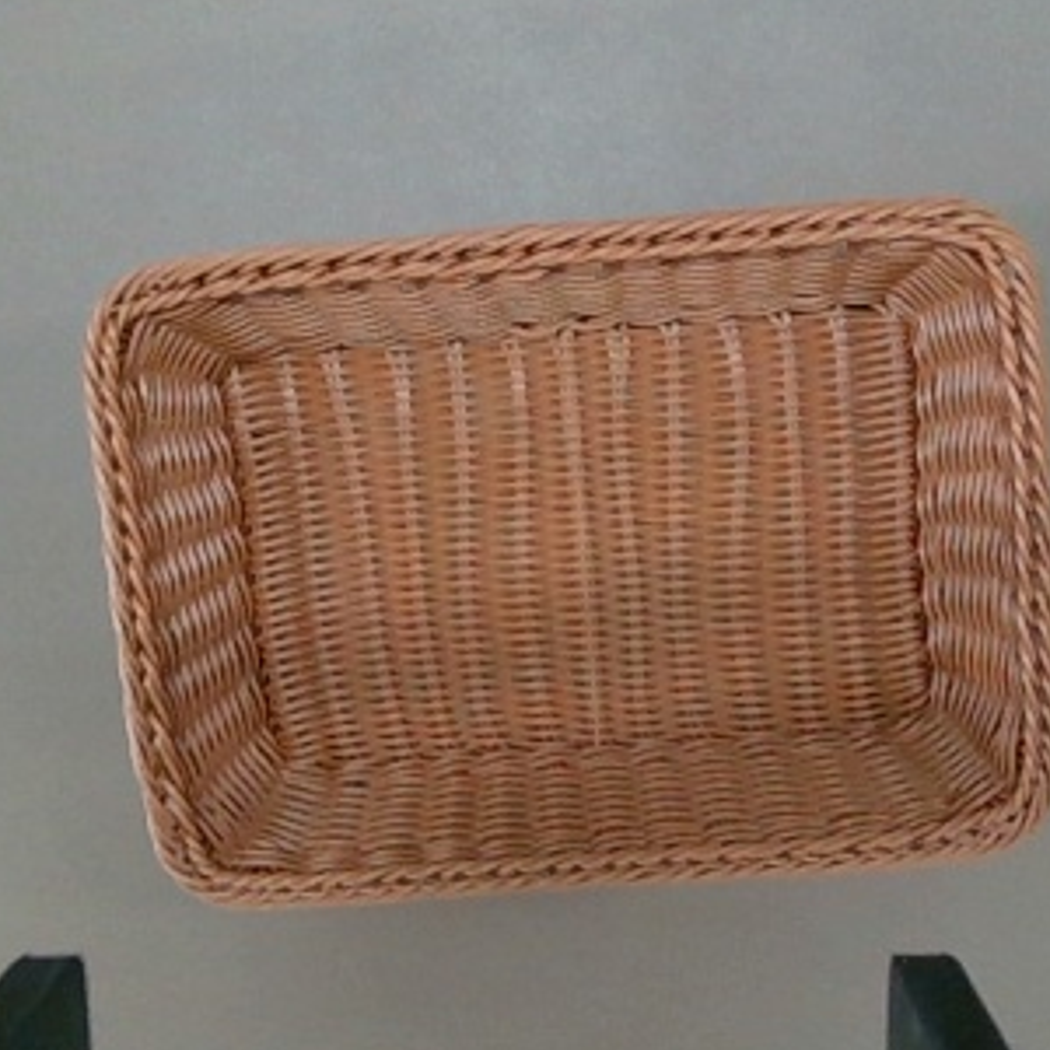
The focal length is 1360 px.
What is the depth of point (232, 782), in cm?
53.8
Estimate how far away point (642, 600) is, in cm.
55.1
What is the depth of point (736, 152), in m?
0.533
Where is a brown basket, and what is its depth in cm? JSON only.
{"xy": [561, 554], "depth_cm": 54.9}
